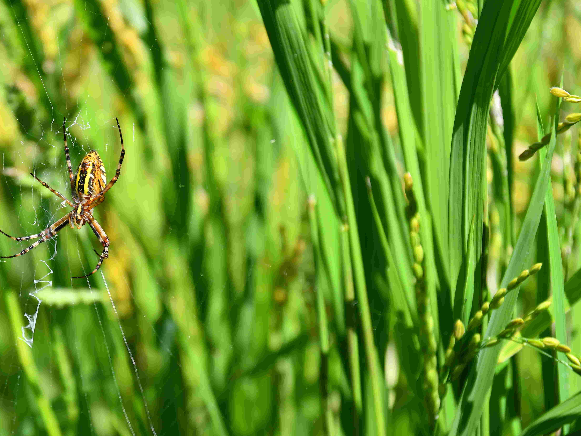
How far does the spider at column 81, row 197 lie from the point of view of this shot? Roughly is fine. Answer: 15 cm
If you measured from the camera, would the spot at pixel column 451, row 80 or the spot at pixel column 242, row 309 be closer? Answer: the spot at pixel column 451, row 80
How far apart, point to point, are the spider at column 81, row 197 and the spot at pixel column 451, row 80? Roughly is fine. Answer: 10 cm
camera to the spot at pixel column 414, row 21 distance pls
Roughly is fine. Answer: 8 cm
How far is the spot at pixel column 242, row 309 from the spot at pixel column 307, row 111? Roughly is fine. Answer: 6 cm
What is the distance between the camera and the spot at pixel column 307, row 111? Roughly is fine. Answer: 7 cm
